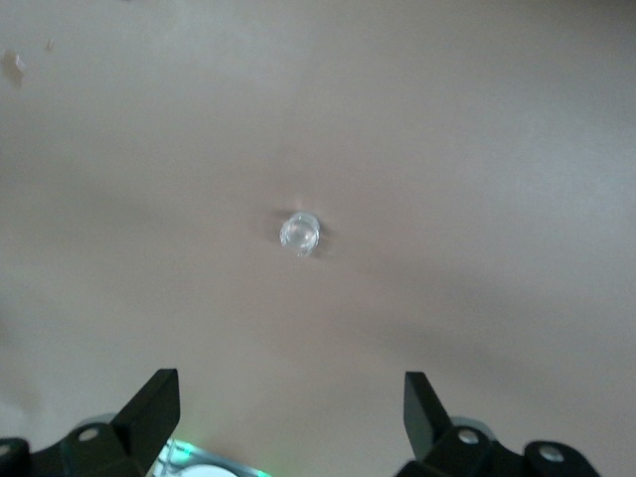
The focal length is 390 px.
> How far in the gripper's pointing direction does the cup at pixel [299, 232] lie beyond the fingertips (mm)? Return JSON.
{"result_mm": 347}
